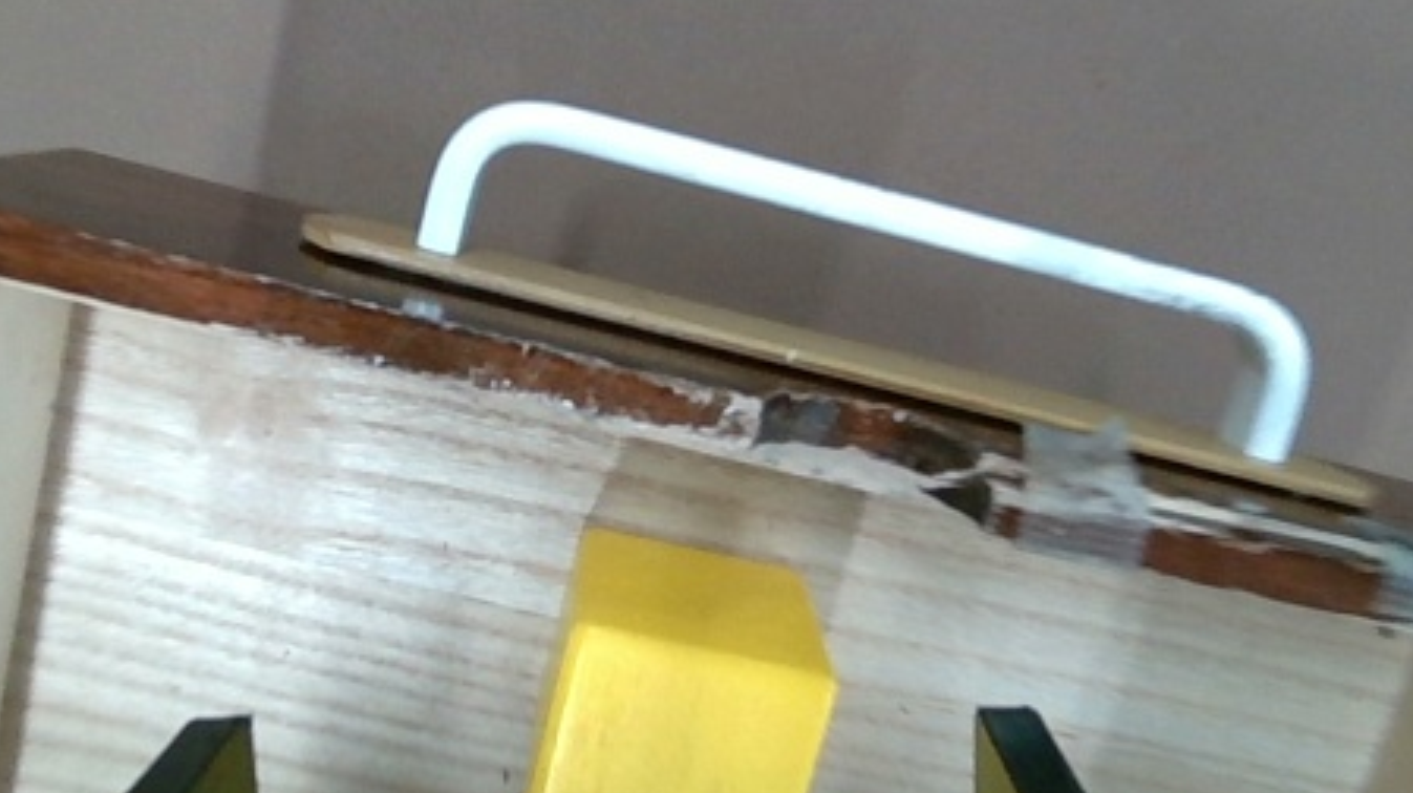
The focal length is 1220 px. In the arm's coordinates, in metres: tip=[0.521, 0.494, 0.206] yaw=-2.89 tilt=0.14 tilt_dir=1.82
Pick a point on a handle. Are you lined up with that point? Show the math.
Handle: at (1266, 410)
Going straight down, the gripper lands at: (640, 466)
Offset right in the picture ≈ 0.118 m
Offset up in the picture ≈ 0.019 m
Picture right, in the arm's axes = (cos(yaw), sin(yaw)) = (cos(-2.89), sin(-2.89)) = (-0.969, -0.249)
Picture up, in the arm's axes = (-sin(yaw), cos(yaw)) = (0.249, -0.969)
Move = offset right · picture right + offset up · picture up = 0.118 · (-0.969, -0.249) + 0.019 · (0.249, -0.969) = (-0.110, -0.048) m
New position = tip + move = (0.521, 0.494) + (-0.110, -0.048) = (0.411, 0.446) m
Distance to move = √((-0.110)² + (-0.048)²) = 0.120 m
Lined up (within 0.02 m)? 0.120 ≥ 0.02, so no
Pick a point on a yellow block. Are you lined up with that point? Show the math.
Yellow block: at (693, 693)
Going straight down, the gripper lands at: (640, 466)
Offset right in the picture ≈ 0.011 m
Offset up in the picture ≈ -0.022 m
Picture right, in the arm's axes = (cos(yaw), sin(yaw)) = (cos(-2.89), sin(-2.89)) = (-0.969, -0.249)
Picture up, in the arm's axes = (-sin(yaw), cos(yaw)) = (0.249, -0.969)
Move = offset right · picture right + offset up · picture up = 0.011 · (-0.969, -0.249) + (-0.022) · (0.249, -0.969) = (-0.016, 0.019) m
New position = tip + move = (0.521, 0.494) + (-0.016, 0.019) = (0.505, 0.513) m
Distance to move = √((-0.016)² + 0.019²) = 0.025 m
Lined up (within 0.02 m)? 0.025 ≥ 0.02, so no
